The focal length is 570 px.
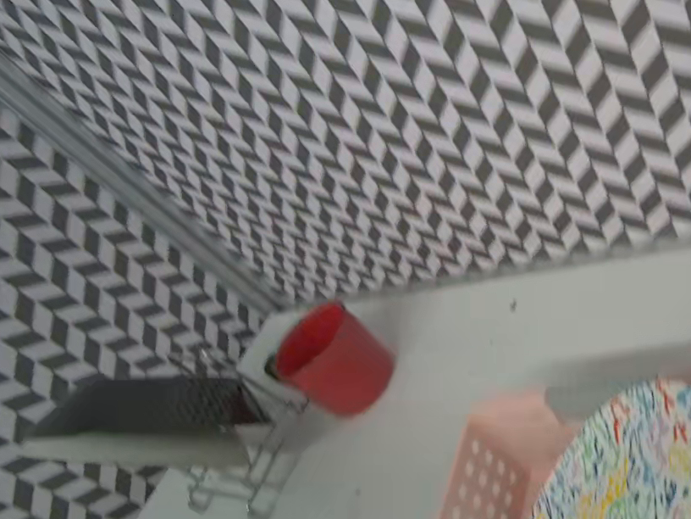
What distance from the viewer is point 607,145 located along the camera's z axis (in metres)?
0.44

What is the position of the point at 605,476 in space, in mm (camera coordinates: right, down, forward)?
(141, 112, 288)

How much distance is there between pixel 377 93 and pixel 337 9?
76mm

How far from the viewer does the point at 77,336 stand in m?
0.84

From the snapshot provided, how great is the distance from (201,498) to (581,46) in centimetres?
61.4

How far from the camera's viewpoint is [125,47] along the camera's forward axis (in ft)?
2.19

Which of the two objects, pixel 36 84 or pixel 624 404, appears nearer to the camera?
pixel 624 404

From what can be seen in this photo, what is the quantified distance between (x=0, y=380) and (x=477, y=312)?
54.7cm

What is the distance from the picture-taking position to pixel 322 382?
0.61 metres

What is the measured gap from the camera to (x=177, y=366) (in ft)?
2.99

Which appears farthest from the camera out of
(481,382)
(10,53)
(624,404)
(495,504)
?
(10,53)

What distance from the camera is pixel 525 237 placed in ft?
1.88

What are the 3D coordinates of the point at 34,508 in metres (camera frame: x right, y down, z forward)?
(-0.333, 0.264, 0.798)

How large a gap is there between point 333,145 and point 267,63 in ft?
0.31

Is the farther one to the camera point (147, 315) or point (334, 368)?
point (147, 315)

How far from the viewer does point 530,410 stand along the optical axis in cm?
37.3

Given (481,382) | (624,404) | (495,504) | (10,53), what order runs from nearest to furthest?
(624,404) < (495,504) < (481,382) < (10,53)

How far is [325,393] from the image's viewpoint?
61.8 centimetres

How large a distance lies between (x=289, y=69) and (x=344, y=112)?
0.195 feet

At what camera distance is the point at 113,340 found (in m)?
0.87

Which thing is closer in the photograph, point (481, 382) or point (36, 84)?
point (481, 382)

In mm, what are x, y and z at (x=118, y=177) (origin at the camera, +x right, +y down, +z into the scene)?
(-272, -99, 857)
